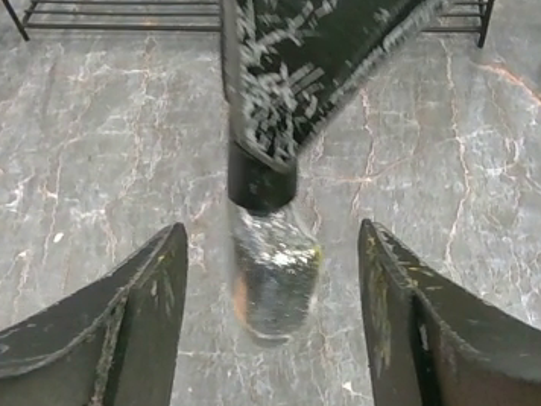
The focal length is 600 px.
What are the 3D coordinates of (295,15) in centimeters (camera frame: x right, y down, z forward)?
(0.4, -3.2, 10.1)

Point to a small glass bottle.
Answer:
[275, 271]

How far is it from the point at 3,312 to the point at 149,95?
0.208 m

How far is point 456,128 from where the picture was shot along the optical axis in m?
0.456

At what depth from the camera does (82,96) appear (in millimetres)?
517

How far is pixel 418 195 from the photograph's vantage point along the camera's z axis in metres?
0.429

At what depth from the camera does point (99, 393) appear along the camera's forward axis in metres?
0.079

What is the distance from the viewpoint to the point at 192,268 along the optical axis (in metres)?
0.419

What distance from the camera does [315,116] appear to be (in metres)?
0.112

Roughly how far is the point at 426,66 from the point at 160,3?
0.858 ft

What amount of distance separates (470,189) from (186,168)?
213 mm

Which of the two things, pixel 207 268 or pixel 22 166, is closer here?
pixel 207 268

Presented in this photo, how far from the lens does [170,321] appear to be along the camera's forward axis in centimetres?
13.1

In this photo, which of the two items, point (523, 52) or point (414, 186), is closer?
point (414, 186)

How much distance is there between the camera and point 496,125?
45.4cm

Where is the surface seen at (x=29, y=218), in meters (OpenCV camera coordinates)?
(-0.183, 0.011, 0.456)

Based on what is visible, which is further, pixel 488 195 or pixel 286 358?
pixel 488 195

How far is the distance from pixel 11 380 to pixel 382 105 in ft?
1.446
